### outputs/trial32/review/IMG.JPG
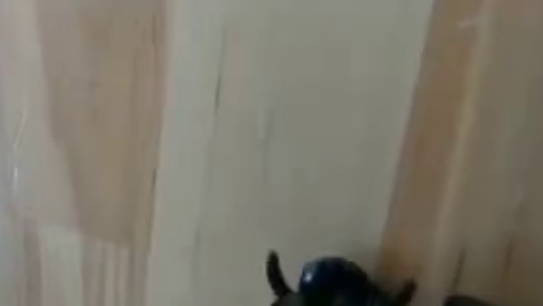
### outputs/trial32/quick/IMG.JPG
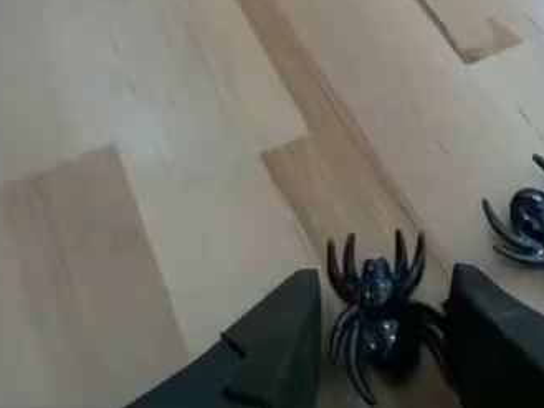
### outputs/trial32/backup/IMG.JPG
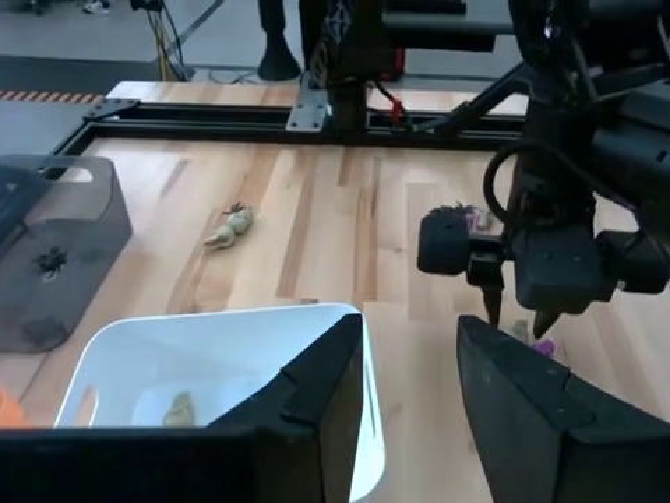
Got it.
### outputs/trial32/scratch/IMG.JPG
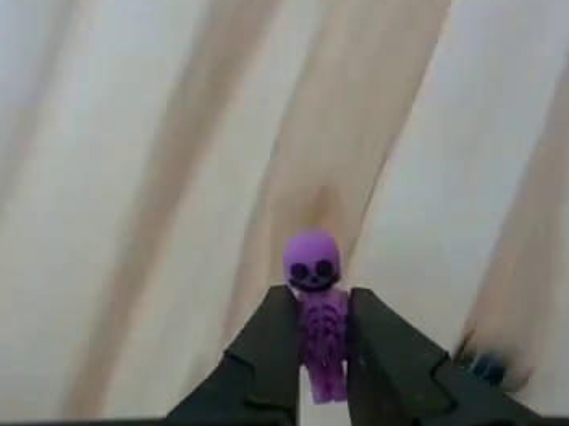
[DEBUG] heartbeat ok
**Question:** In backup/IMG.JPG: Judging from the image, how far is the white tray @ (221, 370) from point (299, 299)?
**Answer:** 10.4 centimeters

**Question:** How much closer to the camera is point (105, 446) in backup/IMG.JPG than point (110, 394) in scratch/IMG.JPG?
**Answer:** 16.4 centimeters

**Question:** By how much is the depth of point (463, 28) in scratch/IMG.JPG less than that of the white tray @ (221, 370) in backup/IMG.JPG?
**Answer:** 18.4 centimeters

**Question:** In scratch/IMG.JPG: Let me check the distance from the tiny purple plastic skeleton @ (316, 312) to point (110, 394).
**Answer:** 13.4 centimeters

